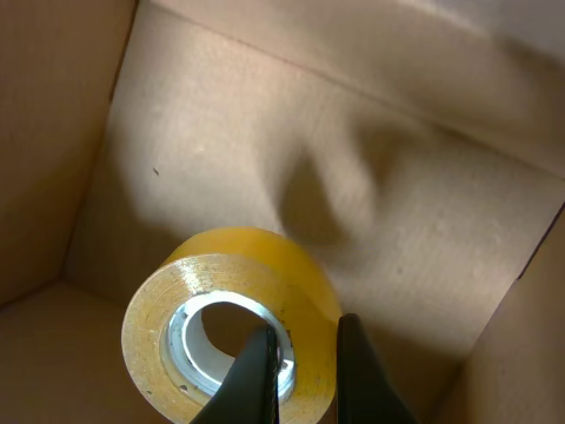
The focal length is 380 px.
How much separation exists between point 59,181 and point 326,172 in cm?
10.8

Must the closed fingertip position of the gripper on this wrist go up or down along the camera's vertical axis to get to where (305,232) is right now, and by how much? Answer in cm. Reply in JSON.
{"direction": "up", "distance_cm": 2.6}

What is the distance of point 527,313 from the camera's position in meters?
0.133

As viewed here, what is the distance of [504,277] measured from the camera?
5.86 inches

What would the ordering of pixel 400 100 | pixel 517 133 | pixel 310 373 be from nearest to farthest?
pixel 310 373, pixel 517 133, pixel 400 100

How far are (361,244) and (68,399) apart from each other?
4.70 inches

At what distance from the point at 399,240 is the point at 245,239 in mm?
81

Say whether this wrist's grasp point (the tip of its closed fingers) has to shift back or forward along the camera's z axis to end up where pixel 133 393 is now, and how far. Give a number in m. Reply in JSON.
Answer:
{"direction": "forward", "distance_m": 0.049}

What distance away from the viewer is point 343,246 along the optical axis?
159 millimetres

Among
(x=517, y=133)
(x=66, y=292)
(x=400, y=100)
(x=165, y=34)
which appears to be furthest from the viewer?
(x=66, y=292)

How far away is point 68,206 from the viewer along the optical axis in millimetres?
169

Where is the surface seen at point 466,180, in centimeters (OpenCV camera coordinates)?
(7.1, -1.2, 14.4)

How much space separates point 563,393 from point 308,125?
119mm

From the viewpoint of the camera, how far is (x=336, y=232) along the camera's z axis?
158 millimetres

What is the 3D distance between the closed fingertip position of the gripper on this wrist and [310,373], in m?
0.029

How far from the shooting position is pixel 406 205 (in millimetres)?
150

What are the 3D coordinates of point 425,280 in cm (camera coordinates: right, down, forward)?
(5.9, 2.8, 15.5)

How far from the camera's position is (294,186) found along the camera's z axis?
6.19 inches

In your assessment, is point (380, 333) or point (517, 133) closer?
point (517, 133)

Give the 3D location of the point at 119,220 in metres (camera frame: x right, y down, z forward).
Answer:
(-0.073, 0.004, 0.175)

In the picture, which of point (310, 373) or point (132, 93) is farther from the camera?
point (132, 93)

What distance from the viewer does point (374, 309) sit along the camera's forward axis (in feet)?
0.532

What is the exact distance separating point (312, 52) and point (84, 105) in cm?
9.2

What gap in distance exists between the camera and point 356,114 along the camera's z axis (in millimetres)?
147

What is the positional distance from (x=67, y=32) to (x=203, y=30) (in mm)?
48

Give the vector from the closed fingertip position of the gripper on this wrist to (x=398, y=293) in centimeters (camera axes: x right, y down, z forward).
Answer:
(4.5, 0.0, 6.4)

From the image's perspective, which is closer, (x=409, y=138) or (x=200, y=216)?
(x=409, y=138)
